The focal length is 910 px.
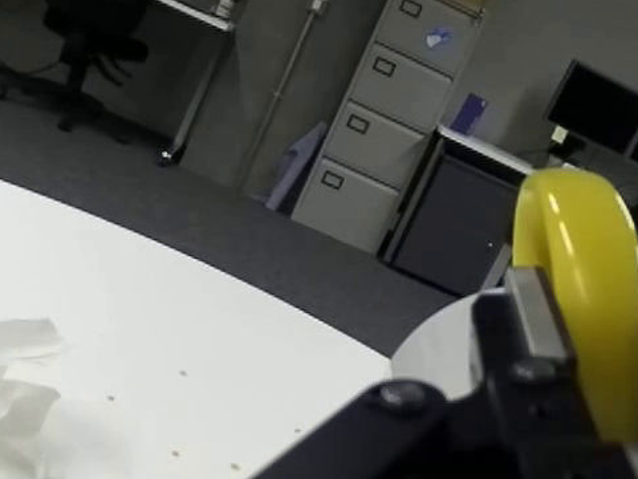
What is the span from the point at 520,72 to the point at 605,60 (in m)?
0.452

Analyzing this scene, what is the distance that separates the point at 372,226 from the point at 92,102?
5.024 ft

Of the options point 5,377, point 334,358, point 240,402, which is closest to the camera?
point 5,377

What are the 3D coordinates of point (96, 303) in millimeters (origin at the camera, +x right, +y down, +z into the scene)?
(-150, 43, 639)

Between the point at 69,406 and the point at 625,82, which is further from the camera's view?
the point at 625,82

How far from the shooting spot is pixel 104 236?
0.771 meters

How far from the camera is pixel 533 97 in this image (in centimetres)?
466.3

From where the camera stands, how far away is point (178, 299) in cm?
71.0

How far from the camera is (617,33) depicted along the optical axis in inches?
180.29

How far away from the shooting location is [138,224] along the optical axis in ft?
11.055

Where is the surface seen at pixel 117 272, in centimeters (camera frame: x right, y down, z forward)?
(-15.1, 2.5, 71.0)

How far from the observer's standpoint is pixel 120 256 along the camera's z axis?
2.443 feet

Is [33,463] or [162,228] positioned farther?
[162,228]

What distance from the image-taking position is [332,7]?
438.4cm

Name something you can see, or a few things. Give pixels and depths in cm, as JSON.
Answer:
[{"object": "yellow handle", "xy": [578, 240], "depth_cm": 15.3}]

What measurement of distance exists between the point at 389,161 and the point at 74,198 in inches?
63.74

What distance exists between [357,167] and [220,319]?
374.1cm

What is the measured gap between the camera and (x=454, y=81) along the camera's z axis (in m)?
4.301
